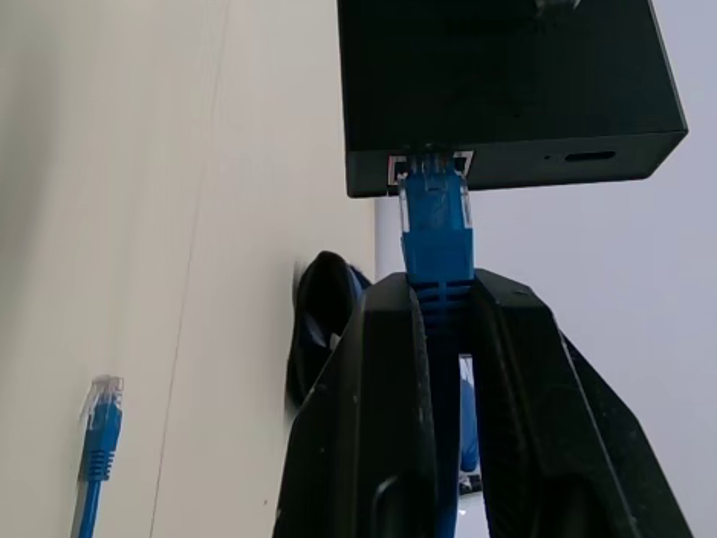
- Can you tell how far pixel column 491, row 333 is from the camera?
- 75 millimeters
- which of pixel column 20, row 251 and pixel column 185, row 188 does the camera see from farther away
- Pixel column 185, row 188
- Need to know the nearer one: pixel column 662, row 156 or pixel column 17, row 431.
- Pixel column 662, row 156
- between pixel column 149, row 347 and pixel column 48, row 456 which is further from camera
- Pixel column 149, row 347
